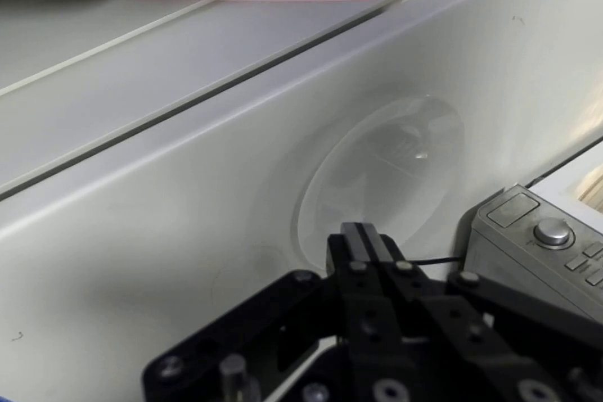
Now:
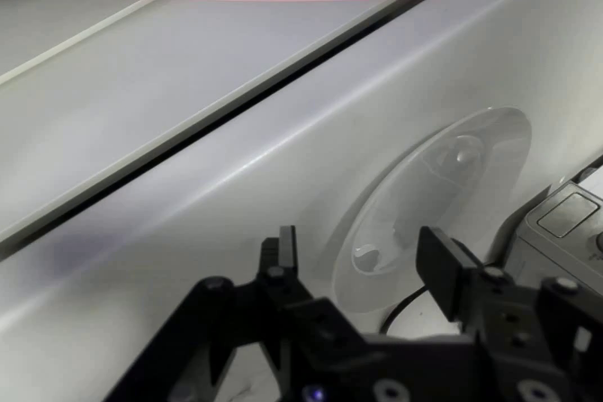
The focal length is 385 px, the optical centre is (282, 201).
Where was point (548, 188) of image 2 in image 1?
[501, 190]
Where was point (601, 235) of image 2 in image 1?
[537, 225]
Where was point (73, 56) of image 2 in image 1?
[111, 58]
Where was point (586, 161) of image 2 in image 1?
[537, 171]
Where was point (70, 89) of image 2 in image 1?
[108, 79]
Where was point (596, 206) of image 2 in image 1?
[537, 203]
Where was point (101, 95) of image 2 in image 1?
[132, 82]
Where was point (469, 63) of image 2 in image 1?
[401, 65]
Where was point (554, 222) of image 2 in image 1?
[501, 215]
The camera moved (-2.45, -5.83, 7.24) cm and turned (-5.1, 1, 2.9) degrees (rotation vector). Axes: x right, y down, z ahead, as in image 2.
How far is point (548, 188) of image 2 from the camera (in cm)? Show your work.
In image 1: (501, 190)
Lens distortion: small
With the camera's turn undone = (501, 190) rotated by (5.1, -1, -2.9) degrees = (492, 145)
Shift in x = 492 - 548 = -56 px
Pixels from centre = 492 - 282 = 210 px
Depth = (focal length * move right - pixels from centre * move ahead) / shift = (385 * (-2.45) - 210 * 7.24) / (-56) = (-943.25 - 1520.4) / (-56) = -2463.65 / (-56) = 44.0 cm
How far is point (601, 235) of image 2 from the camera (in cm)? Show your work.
In image 1: (537, 225)
Lens distortion: small
With the camera's turn undone = (537, 225) rotated by (5.1, -1, -2.9) degrees = (527, 178)
Shift in x = 527 - 601 = -74 px
Pixels from centre = 527 - 282 = 245 px
Depth = (focal length * move right - pixels from centre * move ahead) / shift = (385 * (-2.45) - 245 * 7.24) / (-74) = (-943.25 - 1773.8) / (-74) = -2717.05 / (-74) = 36.7 cm
